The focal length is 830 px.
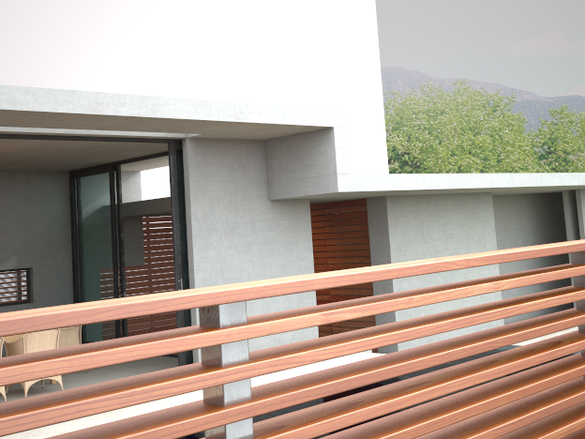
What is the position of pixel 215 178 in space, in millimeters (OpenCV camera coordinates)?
(-1109, -594, 12036)

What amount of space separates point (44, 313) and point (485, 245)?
15500mm

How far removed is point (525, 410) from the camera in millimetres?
2732

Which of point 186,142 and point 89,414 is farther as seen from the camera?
point 186,142

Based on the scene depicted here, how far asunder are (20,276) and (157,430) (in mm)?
14261

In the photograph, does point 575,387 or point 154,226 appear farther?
point 154,226

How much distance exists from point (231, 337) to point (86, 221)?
1399 cm

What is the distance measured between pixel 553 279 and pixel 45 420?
1844 millimetres

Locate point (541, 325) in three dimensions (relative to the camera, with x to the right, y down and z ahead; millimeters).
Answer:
(835, 356, 2784)

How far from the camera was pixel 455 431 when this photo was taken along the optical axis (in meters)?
2.55

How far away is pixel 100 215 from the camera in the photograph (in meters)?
15.0

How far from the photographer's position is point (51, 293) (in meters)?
15.5

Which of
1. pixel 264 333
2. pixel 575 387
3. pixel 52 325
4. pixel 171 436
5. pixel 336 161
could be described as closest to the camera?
pixel 52 325

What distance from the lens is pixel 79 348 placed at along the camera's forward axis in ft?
5.72

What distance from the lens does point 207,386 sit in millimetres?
1842

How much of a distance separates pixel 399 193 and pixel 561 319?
1111 cm

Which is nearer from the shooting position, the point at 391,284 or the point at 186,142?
the point at 186,142

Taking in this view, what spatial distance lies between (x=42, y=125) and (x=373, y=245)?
6.90 meters

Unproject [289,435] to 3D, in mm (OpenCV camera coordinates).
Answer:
(-5, 498, 1992)

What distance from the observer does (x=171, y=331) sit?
6.30 feet

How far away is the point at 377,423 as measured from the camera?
2.37 meters

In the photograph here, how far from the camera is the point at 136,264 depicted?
54.7 feet

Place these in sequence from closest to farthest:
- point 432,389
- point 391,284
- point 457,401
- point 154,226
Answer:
point 432,389, point 457,401, point 391,284, point 154,226
